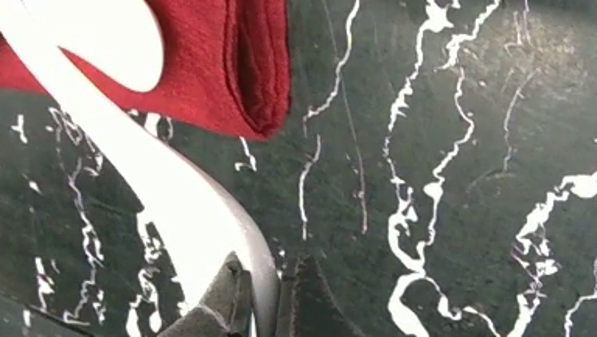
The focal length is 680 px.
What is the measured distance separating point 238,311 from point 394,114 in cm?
16.7

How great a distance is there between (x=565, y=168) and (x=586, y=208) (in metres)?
0.02

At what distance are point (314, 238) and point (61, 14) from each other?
0.472ft

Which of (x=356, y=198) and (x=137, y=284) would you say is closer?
(x=356, y=198)

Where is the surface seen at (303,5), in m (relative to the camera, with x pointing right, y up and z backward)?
(0.002, 0.061, -0.254)

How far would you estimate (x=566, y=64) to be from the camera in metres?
0.23

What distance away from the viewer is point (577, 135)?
23.4 centimetres

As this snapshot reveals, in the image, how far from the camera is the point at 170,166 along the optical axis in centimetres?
15.9

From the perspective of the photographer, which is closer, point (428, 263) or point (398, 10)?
point (398, 10)

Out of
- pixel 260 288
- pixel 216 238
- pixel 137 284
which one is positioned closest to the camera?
pixel 260 288

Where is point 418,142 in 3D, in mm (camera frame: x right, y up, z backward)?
(47, 10, -261)

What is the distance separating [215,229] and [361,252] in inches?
6.04

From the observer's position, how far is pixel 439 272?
0.28m

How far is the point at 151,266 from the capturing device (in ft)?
1.17

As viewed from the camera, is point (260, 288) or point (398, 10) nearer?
point (260, 288)

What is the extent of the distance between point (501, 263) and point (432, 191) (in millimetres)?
41

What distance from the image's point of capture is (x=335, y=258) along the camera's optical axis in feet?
1.00

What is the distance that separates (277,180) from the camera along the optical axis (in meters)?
0.30

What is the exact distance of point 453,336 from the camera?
0.30 m

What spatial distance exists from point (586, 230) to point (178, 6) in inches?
6.79

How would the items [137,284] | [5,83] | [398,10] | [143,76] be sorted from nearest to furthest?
[398,10] → [143,76] → [5,83] → [137,284]

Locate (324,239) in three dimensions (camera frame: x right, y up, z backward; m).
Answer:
(0.012, -0.032, -0.302)

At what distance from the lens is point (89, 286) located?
38.6 cm
